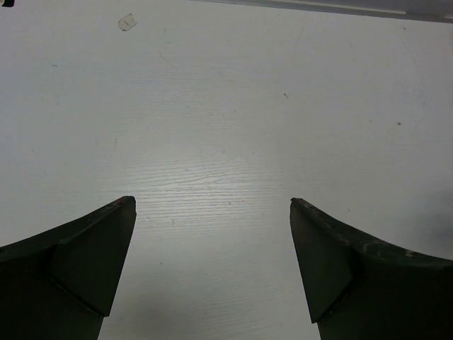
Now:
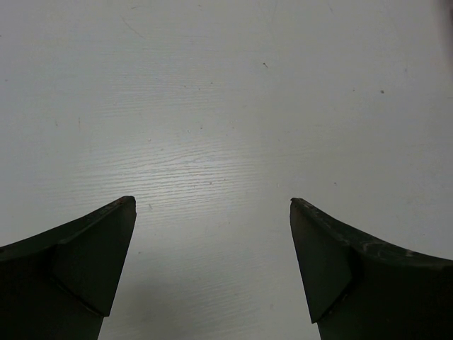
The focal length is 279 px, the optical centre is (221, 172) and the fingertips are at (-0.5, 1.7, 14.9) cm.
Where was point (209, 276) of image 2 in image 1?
[222, 291]
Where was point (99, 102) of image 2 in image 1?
[133, 125]
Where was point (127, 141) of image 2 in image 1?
[156, 161]
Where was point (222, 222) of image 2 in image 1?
[238, 241]
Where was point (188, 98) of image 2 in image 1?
[213, 124]
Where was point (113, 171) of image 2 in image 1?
[142, 187]
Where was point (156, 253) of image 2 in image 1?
[176, 265]
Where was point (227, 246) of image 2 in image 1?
[241, 264]
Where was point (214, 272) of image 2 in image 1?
[227, 287]
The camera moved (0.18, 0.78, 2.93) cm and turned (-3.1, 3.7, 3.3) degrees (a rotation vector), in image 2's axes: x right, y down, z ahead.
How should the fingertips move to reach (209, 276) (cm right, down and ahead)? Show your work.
Match in image 1: (222, 291)
Lens distortion: small
Without the rotation = (222, 291) rotated by (3.1, -3.7, -3.3) degrees = (210, 274)
Disparity in y = 274 − 276 = -2 px, too small to triangulate
Depth ≈ 32.7 cm
Right of the camera = (x − centre x) × depth / focal length = (209 − 221) × 32.7 / 279 = -1.4 cm
Down from the camera = (y − centre y) × depth / focal length = (276 − 172) × 32.7 / 279 = 12.2 cm
From the fingertips = (right, down, depth) − fingertips = (-1.4, 12.2, 32.7) − (-0.5, 1.7, 14.9) = (-0.9, 10.5, 17.8) cm
Between the fingers? no
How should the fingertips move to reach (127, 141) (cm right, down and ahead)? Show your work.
Match in image 1: (156, 161)
Lens distortion: small
Without the rotation = (156, 161) rotated by (3.1, -3.7, -3.3) degrees = (135, 150)
Disparity in y = 150 − 141 = 9 px, too small to triangulate
Depth ≈ 33.5 cm
Right of the camera = (x − centre x) × depth / focal length = (127 − 221) × 33.5 / 279 = -11.3 cm
Down from the camera = (y − centre y) × depth / focal length = (141 − 172) × 33.5 / 279 = -3.7 cm
From the fingertips = (right, down, depth) − fingertips = (-11.3, -3.7, 33.5) − (-0.5, 1.7, 14.9) = (-10.8, -5.4, 18.6) cm
Between the fingers? no
